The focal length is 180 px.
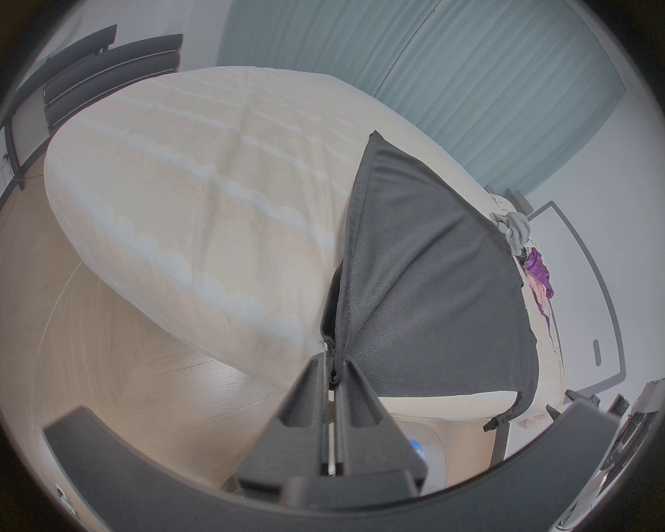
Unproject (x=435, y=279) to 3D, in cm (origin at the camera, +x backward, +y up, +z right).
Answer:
(-18.9, -1.5, 11.9)

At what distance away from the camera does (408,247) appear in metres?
0.183

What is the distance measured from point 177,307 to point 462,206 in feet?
1.705

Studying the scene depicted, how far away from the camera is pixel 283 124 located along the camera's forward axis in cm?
20.6

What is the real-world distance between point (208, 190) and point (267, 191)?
0.049 m

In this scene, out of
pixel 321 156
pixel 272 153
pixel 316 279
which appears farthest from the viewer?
pixel 321 156

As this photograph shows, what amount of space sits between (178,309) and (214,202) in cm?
8.0

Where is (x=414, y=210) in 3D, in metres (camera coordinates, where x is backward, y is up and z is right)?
(-0.231, 0.077, 0.115)

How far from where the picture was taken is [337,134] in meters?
0.259

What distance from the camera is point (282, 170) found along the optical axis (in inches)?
6.32

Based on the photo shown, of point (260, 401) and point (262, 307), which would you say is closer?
point (262, 307)

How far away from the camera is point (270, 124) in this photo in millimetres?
195

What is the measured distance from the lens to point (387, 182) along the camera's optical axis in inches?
9.27

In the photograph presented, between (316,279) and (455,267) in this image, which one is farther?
(455,267)

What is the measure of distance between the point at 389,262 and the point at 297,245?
0.280 feet

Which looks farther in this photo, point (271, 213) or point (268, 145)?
point (268, 145)

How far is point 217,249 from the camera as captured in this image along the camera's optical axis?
0.106m

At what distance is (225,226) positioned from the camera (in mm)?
113

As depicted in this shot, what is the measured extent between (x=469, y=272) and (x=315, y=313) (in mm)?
255

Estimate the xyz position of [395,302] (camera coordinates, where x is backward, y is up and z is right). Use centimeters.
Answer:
(-15.0, -3.1, 5.5)

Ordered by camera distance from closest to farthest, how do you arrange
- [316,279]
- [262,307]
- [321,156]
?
[262,307], [316,279], [321,156]

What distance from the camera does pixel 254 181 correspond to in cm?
14.0

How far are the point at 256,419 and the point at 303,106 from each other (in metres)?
0.737
